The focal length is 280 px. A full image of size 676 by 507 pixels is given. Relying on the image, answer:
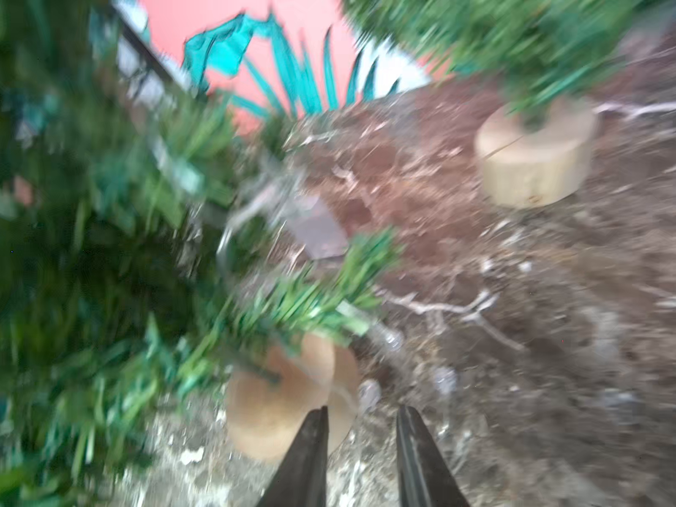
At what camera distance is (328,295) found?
128mm

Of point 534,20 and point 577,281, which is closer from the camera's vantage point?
point 534,20

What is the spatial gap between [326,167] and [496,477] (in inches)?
16.54

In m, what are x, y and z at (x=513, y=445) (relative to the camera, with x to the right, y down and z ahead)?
(0.115, 0.117, 0.175)

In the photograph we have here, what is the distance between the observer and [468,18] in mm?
124

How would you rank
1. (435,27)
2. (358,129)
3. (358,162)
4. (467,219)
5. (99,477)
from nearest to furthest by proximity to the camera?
(99,477) < (435,27) < (467,219) < (358,162) < (358,129)

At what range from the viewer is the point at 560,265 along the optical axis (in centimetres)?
21.9

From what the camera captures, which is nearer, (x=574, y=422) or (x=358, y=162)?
(x=574, y=422)

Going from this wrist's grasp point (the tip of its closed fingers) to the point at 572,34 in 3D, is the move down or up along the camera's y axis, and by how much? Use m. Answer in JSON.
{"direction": "up", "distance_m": 0.130}

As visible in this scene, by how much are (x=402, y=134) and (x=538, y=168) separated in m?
0.232

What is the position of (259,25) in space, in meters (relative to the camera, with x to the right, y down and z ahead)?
(-0.146, -0.399, 0.555)

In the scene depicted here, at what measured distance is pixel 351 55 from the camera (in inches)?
20.64

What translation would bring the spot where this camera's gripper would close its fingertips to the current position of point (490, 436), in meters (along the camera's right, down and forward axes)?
(0.097, 0.063, 0.090)

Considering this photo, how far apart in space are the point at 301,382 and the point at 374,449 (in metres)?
0.074

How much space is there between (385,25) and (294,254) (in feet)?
0.888

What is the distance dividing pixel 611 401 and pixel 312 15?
0.616 metres

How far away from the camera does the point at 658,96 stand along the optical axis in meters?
0.257

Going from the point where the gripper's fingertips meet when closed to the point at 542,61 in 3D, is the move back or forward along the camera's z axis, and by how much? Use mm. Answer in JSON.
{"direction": "forward", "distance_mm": 23}

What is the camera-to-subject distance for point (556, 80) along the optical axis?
0.391 ft

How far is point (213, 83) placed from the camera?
2.320 feet

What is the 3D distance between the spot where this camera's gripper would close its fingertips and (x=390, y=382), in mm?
155

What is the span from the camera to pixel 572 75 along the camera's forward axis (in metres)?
0.114

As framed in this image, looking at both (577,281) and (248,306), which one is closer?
(248,306)

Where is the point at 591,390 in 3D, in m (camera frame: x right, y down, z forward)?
(0.164, 0.083, 0.170)

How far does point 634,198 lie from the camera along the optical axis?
0.218m

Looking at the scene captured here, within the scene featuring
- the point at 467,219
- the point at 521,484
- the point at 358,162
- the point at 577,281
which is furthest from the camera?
the point at 358,162

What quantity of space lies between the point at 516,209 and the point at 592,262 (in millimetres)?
78
